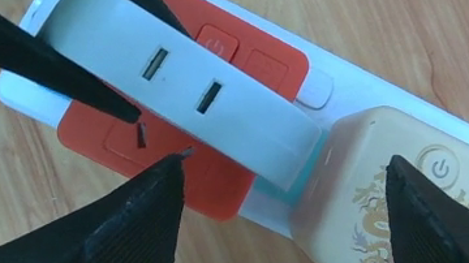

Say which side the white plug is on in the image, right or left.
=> Left.
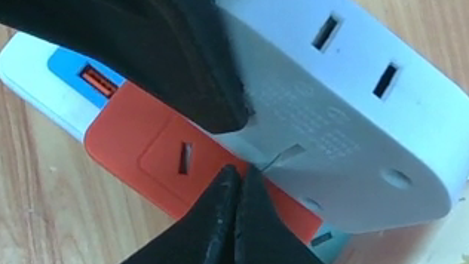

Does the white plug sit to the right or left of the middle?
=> Right.
